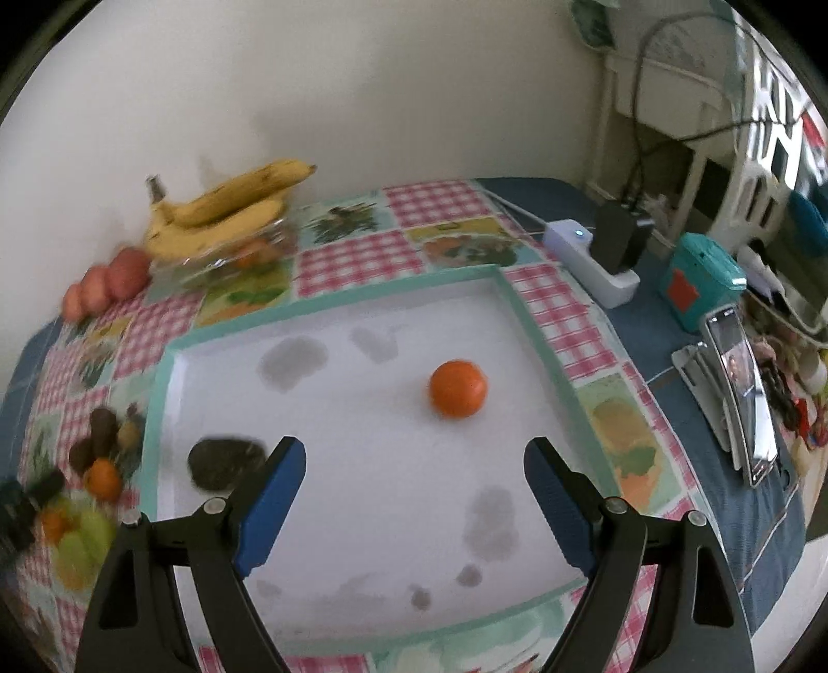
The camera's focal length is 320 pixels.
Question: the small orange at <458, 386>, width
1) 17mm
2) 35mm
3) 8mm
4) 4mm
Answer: 2

